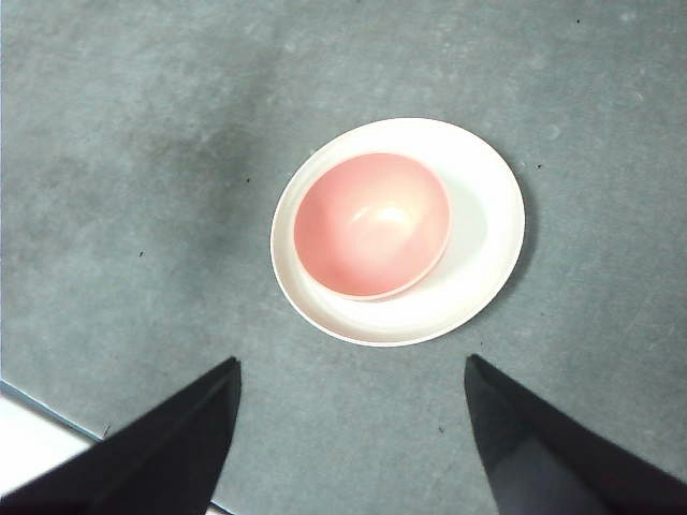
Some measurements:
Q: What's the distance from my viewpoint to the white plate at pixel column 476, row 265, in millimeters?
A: ~372 mm
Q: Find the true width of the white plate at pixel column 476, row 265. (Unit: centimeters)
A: ~20.2 cm
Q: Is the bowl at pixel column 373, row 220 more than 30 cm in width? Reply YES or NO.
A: NO
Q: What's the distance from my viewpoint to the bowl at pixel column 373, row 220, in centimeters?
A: ~41.5 cm
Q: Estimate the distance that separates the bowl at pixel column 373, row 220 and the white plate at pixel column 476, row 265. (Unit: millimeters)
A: ~96 mm
